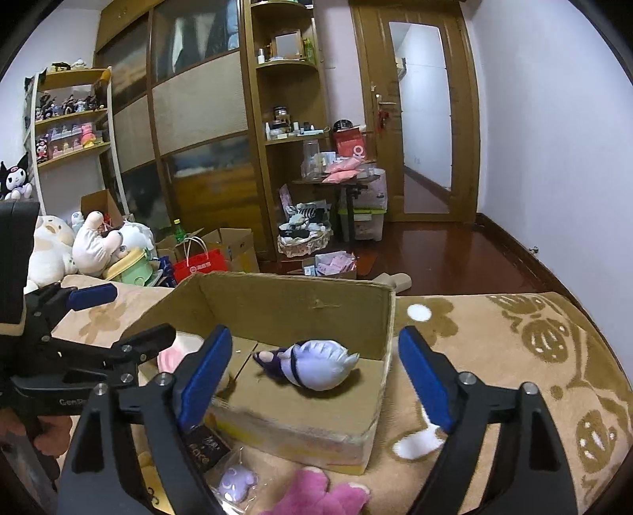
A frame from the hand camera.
Is pixel (233, 130) at less than 47 centimeters from the camera? Reply YES or NO. NO.
Which sits further from the lens, the open cardboard box @ (297, 283) or pixel (136, 206)? Pixel (136, 206).
Distance from camera: which is greater, pixel (437, 279) or the purple-haired doll @ (317, 365)? Pixel (437, 279).
Which is farther out, pixel (315, 472) or pixel (427, 429)? Pixel (427, 429).
